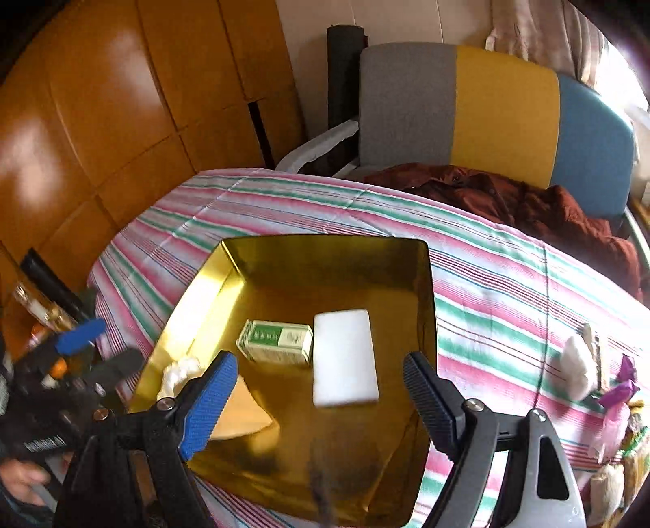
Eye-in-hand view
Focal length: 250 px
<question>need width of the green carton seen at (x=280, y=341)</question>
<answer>approx. 44 mm</answer>
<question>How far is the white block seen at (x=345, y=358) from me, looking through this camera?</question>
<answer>approx. 223 mm</answer>
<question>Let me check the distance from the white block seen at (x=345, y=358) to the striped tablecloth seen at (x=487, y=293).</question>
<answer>approx. 197 mm</answer>
